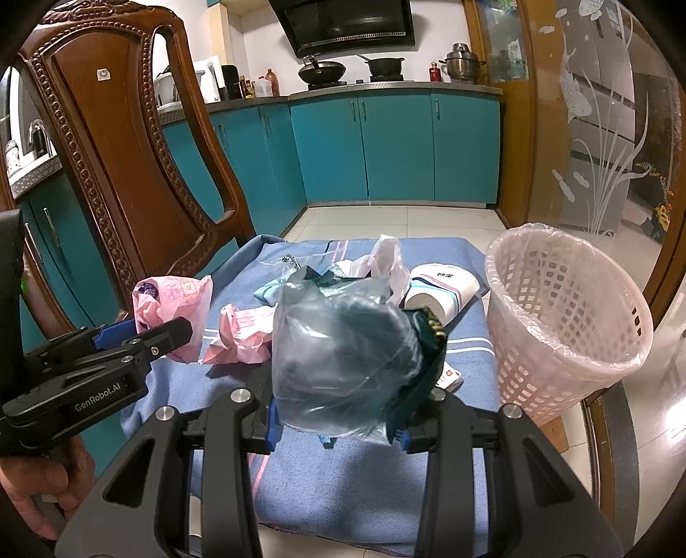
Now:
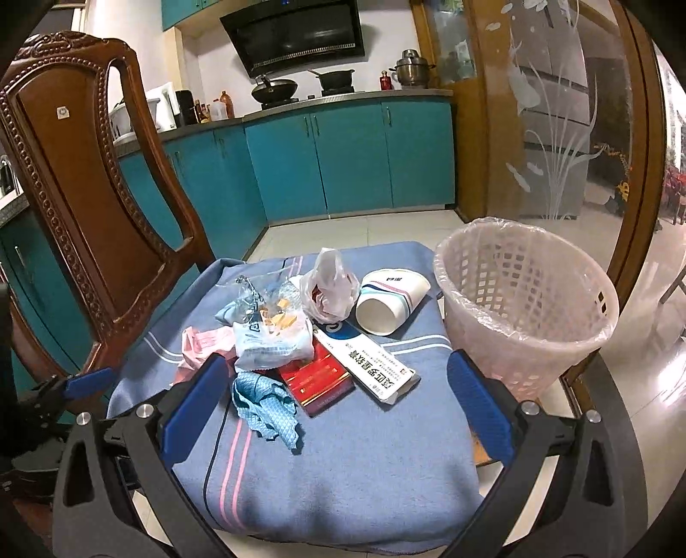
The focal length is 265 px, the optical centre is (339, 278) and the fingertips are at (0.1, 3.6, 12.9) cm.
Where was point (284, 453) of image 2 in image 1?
[315, 446]
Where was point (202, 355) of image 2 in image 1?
[240, 336]
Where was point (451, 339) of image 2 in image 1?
[494, 344]
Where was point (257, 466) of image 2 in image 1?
[284, 457]
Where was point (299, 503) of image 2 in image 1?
[322, 499]
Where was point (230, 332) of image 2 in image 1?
[271, 313]
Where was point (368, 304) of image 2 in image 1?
[419, 298]
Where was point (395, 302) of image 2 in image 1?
[447, 300]
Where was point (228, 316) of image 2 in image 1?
[268, 296]
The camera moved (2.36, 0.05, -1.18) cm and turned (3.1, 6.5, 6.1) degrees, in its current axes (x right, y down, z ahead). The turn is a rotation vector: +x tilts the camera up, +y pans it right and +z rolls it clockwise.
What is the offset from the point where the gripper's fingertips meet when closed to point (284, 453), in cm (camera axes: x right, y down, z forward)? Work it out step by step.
Same point in image 1: (315, 446)
Lens distortion: too large to triangulate
Depth ~ 20.0 cm
Right of the camera ~ -5.0 cm
Down from the camera ~ 16.0 cm
From the fingertips = (right, down, depth) - fingertips = (-5.0, 16.0, 20.0) - (0.1, 3.6, 12.9) = (-5.1, 12.4, 7.1) cm
Would the fingertips close on that exact spot? no
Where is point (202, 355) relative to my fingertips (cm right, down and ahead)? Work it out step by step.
Same point in image 1: (240, 336)
Lens distortion: too large to triangulate
Depth ~ 22.0 cm
Right of the camera ~ -13.1 cm
Down from the camera ~ 7.3 cm
From the fingertips = (right, down, depth) - fingertips = (-13.1, 7.3, 22.0) - (0.1, 3.6, 12.9) = (-13.2, 3.7, 9.1) cm
Would the fingertips close on that exact spot? no
